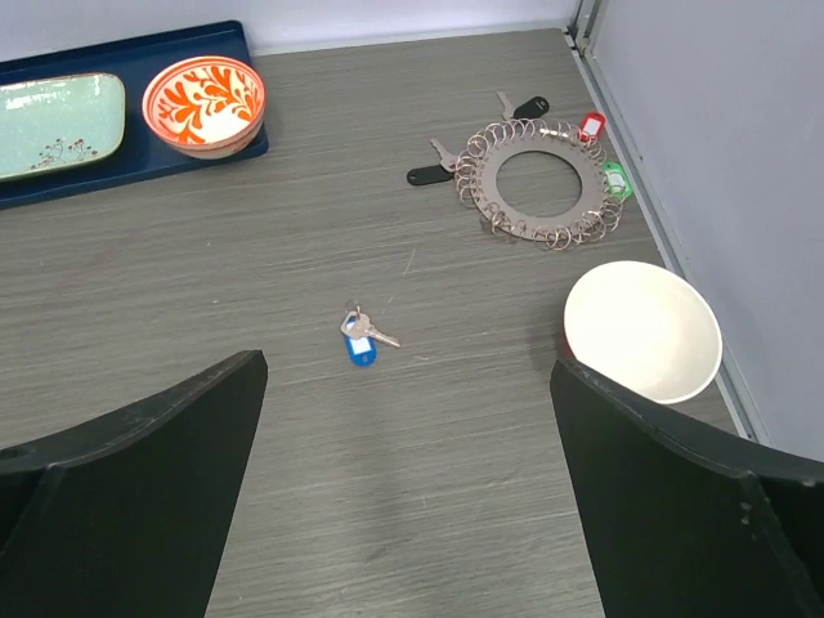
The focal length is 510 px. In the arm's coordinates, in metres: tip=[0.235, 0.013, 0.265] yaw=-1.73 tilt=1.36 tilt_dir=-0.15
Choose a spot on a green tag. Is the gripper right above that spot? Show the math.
Green tag: pixel (617, 180)
Spot straight below the gripper: (416, 492)
Error right in the picture: about 0.200 m
Error up in the picture: about 0.299 m
Picture right, in the arm's axes = (cos(yaw), sin(yaw)) = (cos(-1.73), sin(-1.73)) = (-0.159, -0.987)
Picture up, in the arm's axes = (-sin(yaw), cos(yaw)) = (0.987, -0.159)
Move = error right * picture right + error up * picture up = 0.200 * (-0.159, -0.987) + 0.299 * (0.987, -0.159) = (0.263, -0.245) m
Goal = tip + move = (0.235, 0.013) + (0.263, -0.245) = (0.498, -0.232) m
Length of the move = sqrt(0.263^2 + (-0.245)^2) = 0.359 m
Lined up (within 0.02 m)? 0.359 >= 0.02, so no
